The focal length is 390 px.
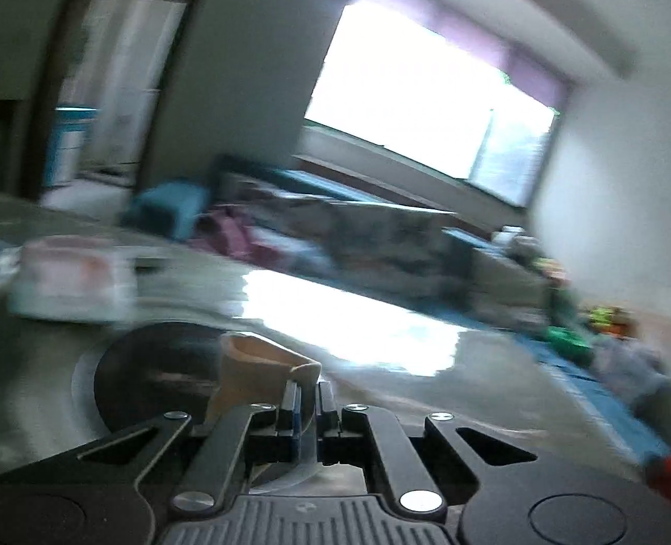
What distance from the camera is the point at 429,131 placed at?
2.889m

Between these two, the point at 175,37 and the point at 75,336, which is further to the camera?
the point at 175,37

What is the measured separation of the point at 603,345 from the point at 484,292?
32.52 inches

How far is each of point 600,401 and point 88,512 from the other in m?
2.085

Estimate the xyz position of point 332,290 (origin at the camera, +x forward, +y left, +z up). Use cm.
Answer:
(68.2, 0.5, -3.2)

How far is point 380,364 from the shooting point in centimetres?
49.5

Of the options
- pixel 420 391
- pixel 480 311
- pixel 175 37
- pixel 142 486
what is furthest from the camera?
pixel 480 311

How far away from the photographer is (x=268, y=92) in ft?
6.261

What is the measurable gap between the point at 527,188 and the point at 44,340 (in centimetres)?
362.8

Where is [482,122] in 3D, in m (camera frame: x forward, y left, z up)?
(2.915, -1.234, 1.257)

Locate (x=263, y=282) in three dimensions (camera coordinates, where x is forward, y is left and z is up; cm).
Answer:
(60.5, 11.3, -1.5)

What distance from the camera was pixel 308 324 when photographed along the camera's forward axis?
1.734 feet

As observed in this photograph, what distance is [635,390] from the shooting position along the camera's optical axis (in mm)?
1539

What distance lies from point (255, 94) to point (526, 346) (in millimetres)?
1965

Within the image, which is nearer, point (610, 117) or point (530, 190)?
point (610, 117)

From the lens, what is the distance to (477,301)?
2.191 m

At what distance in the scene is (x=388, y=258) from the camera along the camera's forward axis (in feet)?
6.692

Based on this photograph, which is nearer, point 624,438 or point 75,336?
point 75,336

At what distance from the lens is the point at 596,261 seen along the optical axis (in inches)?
91.57

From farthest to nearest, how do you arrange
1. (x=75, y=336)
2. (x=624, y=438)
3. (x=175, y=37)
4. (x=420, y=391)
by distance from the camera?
(x=175, y=37) → (x=624, y=438) → (x=420, y=391) → (x=75, y=336)

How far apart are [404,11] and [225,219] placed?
2.218 m

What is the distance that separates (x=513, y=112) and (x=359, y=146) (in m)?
1.464

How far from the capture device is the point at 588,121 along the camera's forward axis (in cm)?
257.0
